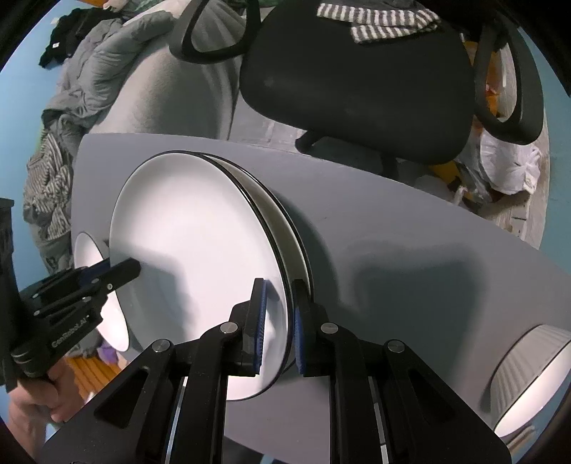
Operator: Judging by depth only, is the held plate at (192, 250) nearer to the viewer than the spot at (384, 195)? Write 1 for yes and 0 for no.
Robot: 0
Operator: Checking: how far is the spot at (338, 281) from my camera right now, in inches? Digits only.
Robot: 5.0
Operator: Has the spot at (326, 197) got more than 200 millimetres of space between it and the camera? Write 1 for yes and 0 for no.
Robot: 0
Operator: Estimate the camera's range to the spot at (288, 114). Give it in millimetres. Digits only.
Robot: 352
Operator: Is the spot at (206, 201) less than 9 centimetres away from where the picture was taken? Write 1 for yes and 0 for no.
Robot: 0
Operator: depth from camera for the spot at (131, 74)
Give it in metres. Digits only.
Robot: 0.494
